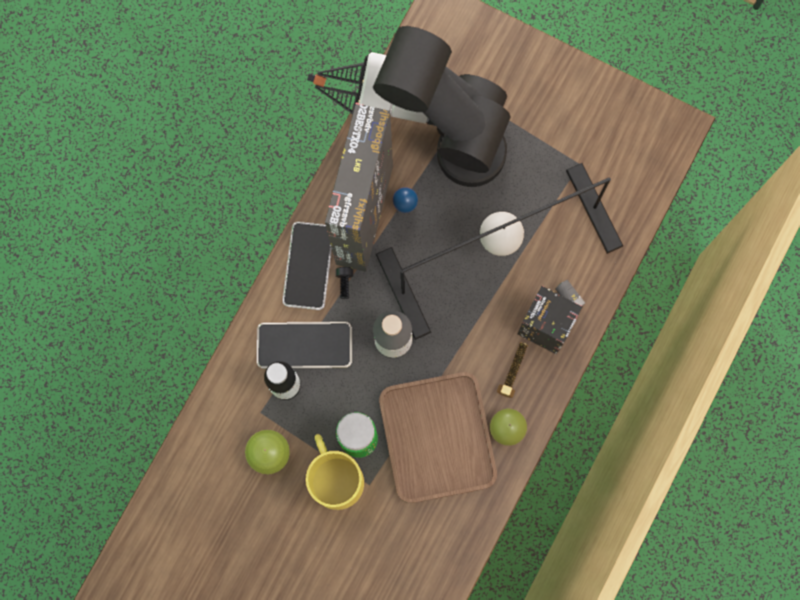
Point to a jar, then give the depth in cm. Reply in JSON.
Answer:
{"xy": [357, 435], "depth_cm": 211.6}

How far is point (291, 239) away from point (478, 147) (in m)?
0.362

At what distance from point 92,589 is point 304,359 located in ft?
1.655

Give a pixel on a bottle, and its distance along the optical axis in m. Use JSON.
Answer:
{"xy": [392, 334], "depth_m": 2.133}

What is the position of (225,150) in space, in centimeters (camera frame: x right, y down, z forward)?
(-40.7, -34.8, 318.3)

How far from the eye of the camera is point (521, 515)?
3016mm

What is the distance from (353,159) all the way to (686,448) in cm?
64.3

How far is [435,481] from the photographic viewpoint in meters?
2.232

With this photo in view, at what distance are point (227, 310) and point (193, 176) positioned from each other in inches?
12.93

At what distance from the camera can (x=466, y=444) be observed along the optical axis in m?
2.243

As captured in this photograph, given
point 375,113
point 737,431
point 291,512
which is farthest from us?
point 737,431

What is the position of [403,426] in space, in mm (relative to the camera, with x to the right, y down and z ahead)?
(6, 208, 2250)

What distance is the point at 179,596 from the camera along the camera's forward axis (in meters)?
2.205

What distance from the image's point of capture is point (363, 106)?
6.741ft

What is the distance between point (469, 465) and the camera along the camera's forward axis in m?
2.236

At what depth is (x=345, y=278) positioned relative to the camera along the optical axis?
7.482ft

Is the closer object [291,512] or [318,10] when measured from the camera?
[291,512]

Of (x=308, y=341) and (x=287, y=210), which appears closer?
(x=308, y=341)

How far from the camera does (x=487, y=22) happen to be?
2386 millimetres
